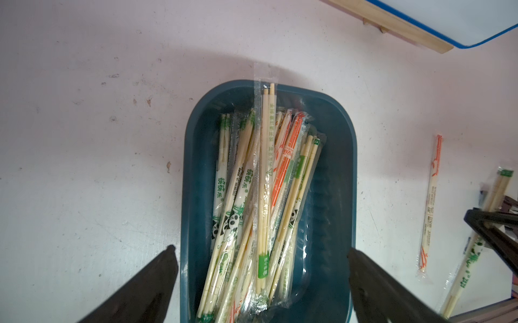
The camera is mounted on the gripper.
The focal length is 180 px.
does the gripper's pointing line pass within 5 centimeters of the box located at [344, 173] no
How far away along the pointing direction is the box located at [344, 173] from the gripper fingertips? 10.8 centimeters
